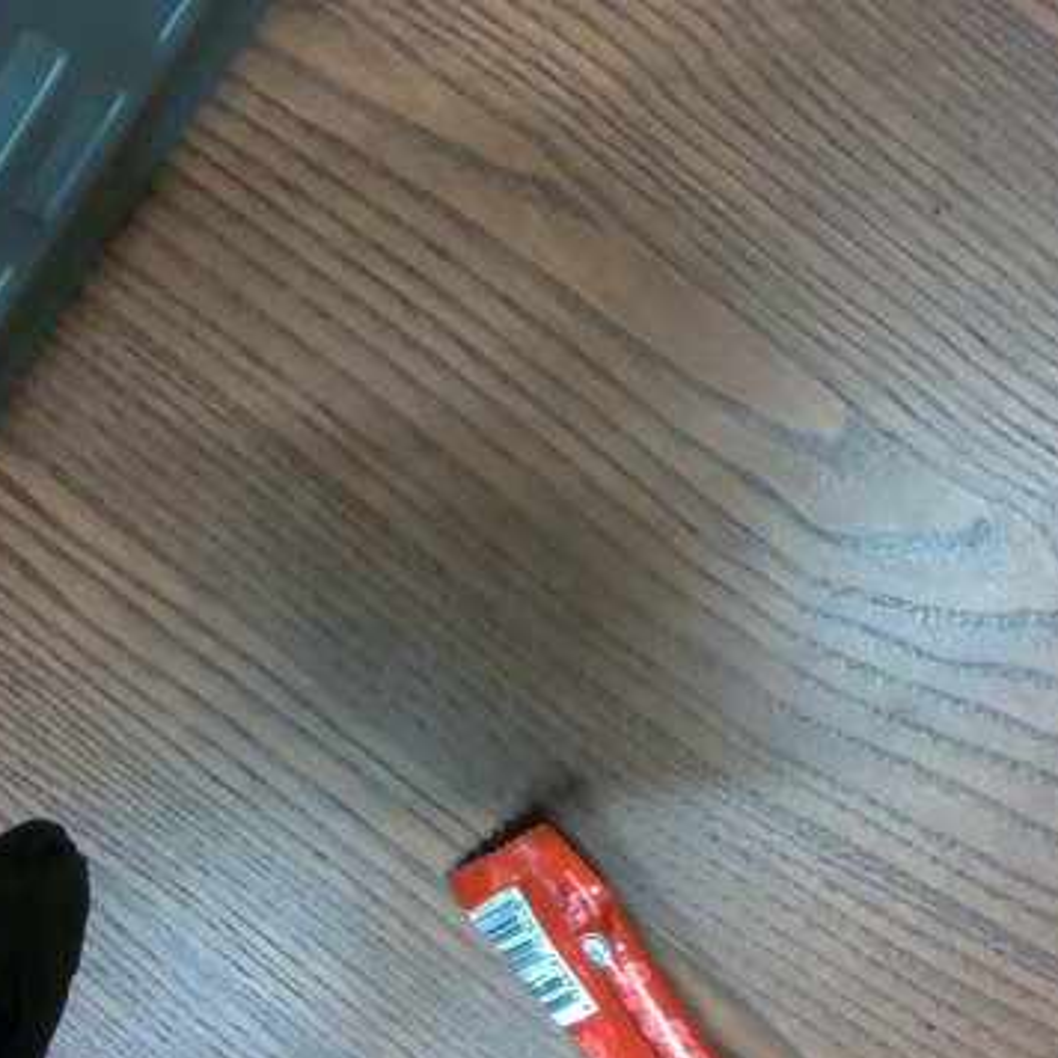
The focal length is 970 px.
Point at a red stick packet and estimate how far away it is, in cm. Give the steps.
Position in the image: (536, 896)
Edge pixels: (541, 1003), (632, 931)
Apparent size = √((632 − 541)² + (1003 − 931)²) = 116 px
True size ≈ 2.6 cm
Depth = focal length × true size / apparent size = 970 × 2.6 / 116 = 21.7 cm
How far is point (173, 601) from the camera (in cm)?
22.6
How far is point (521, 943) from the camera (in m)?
0.218
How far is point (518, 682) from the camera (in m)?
0.225
